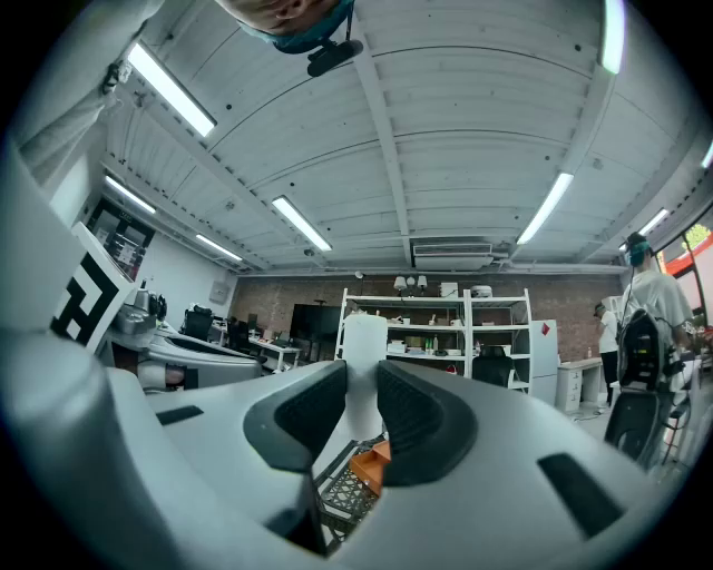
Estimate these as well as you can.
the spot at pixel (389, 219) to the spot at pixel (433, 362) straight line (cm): 239
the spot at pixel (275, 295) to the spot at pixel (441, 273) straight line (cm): 408
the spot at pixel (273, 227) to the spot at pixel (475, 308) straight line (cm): 370
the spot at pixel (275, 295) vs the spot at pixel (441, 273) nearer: spot at pixel (441, 273)
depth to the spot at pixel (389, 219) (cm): 237
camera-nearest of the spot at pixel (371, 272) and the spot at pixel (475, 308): spot at pixel (475, 308)
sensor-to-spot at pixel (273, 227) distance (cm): 253
